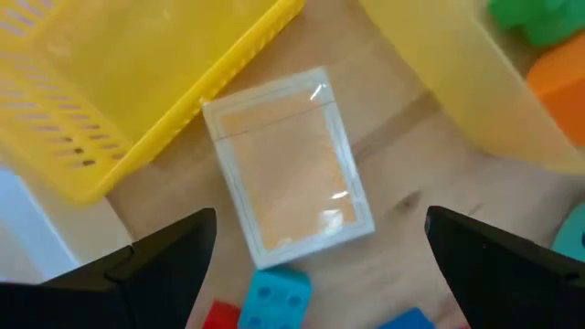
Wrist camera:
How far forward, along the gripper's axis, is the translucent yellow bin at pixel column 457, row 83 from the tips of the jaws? 0.057 metres.
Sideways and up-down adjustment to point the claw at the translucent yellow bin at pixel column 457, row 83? Right: 0.071 metres and up: 0.045 metres.
